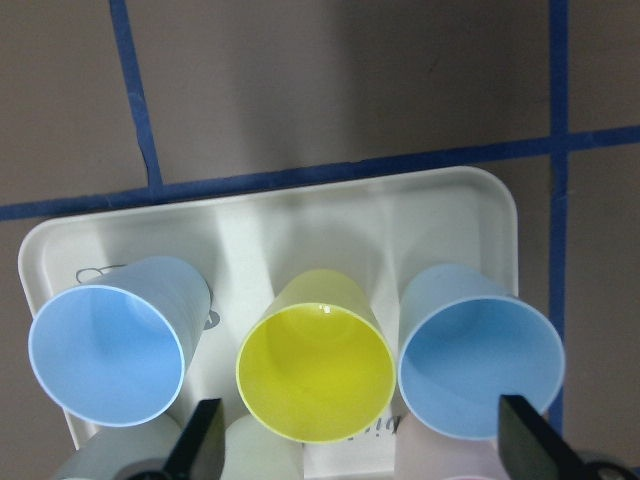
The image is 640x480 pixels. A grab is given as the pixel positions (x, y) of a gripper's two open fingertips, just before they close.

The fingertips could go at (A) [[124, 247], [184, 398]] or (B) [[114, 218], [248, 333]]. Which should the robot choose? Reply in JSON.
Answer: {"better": "A", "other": "slips"}

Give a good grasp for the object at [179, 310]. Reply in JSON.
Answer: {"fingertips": [[64, 274], [192, 390]]}

